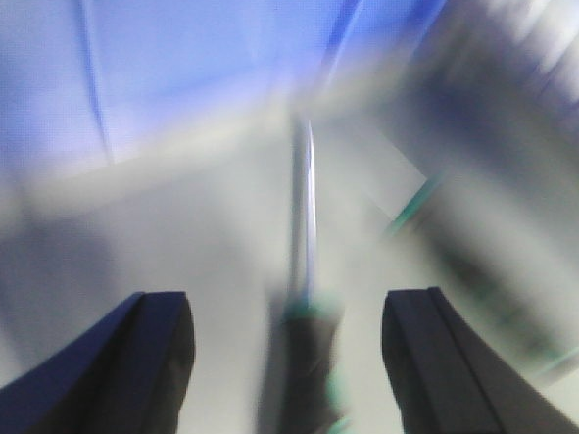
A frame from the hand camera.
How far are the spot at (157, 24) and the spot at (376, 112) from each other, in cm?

Best guess: 13.6 centimetres.

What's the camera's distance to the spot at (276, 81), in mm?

269 millimetres.

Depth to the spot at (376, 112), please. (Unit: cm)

28.4 centimetres.

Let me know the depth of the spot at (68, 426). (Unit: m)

The depth is 0.068 metres.

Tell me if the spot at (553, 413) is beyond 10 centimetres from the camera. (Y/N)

N

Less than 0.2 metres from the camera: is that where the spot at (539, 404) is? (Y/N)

Y

